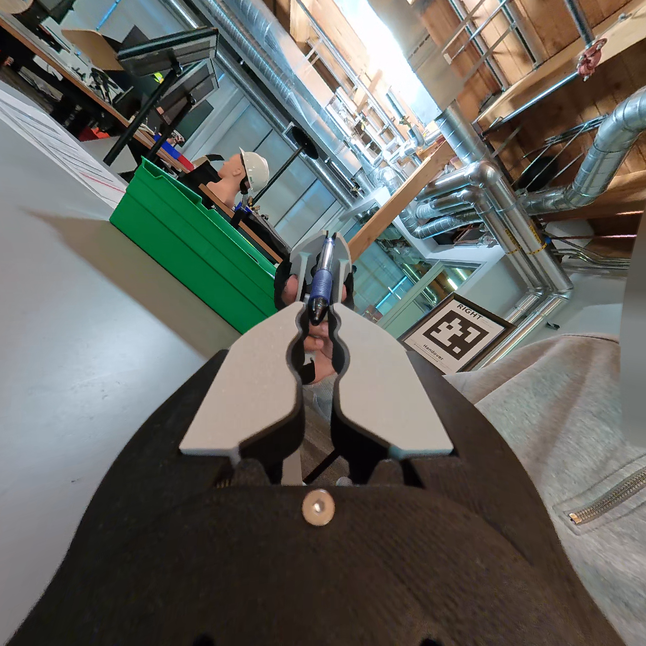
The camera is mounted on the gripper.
i need the depth for the point at <516, 250>
In meters, please. Format: JSON
Answer:
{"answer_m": 2.75}
i need the depth for the point at <348, 453>
In meters, please. Format: JSON
Answer:
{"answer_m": 0.07}
i need the depth for the point at <419, 203>
In meters, please. Format: JSON
Answer:
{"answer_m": 3.99}
i need the depth for the point at <450, 23>
In meters, please. Format: JSON
Answer:
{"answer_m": 2.52}
i need the depth for the point at <430, 117>
In meters, please. Format: JSON
Answer:
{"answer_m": 2.42}
i need the depth for the point at <600, 180>
In meters, please. Format: JSON
Answer:
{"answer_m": 1.88}
